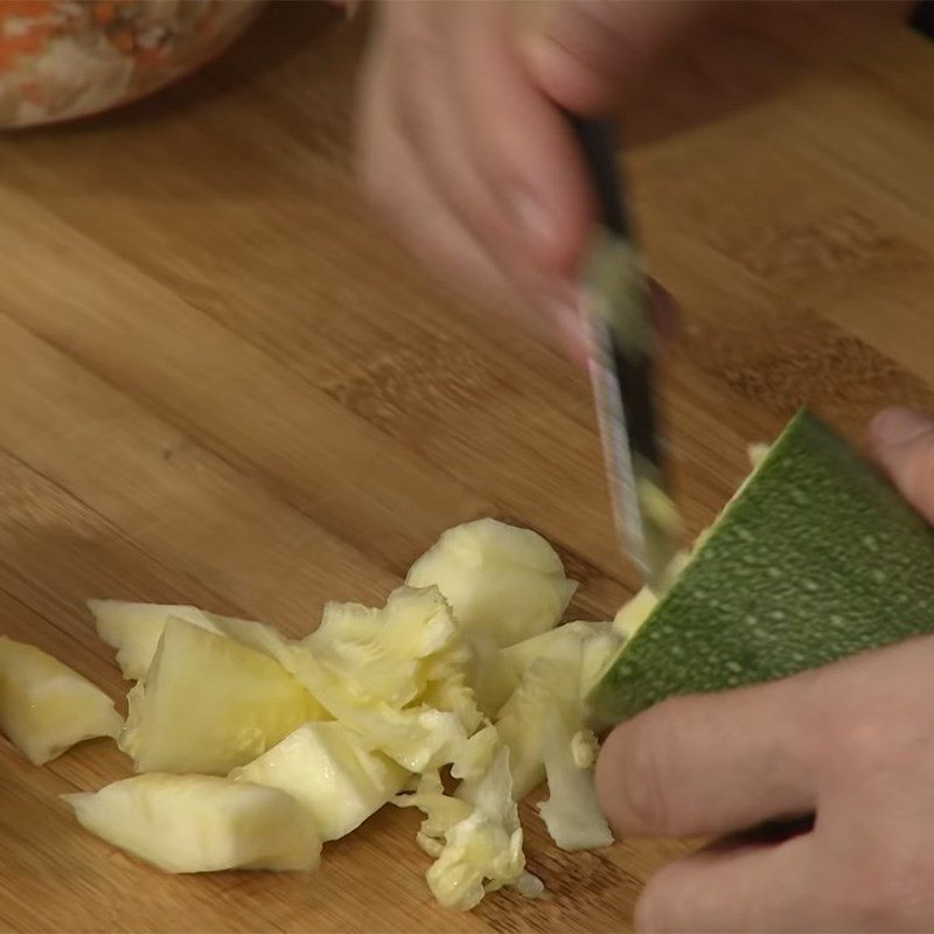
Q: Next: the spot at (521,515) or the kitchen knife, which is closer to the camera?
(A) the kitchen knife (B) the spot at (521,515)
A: (A)
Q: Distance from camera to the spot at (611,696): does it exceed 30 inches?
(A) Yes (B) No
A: (B)
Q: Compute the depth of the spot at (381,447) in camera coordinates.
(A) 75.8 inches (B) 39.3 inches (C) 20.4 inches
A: (C)
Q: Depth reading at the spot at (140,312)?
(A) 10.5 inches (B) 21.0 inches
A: (B)
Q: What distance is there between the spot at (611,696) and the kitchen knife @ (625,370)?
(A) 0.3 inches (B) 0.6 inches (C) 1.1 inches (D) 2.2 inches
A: (D)
